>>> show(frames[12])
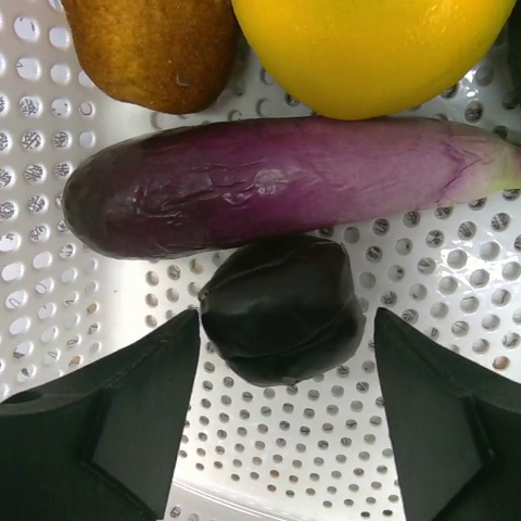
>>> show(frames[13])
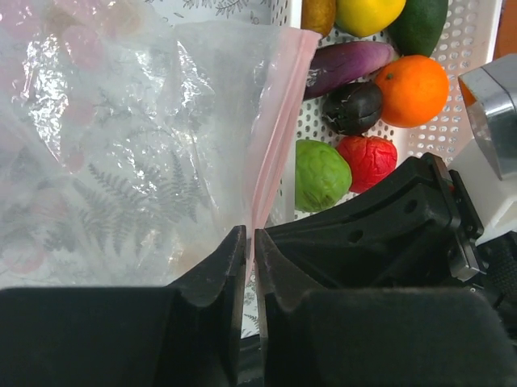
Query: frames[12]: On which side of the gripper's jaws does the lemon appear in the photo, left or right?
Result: right
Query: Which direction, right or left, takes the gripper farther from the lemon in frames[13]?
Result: left
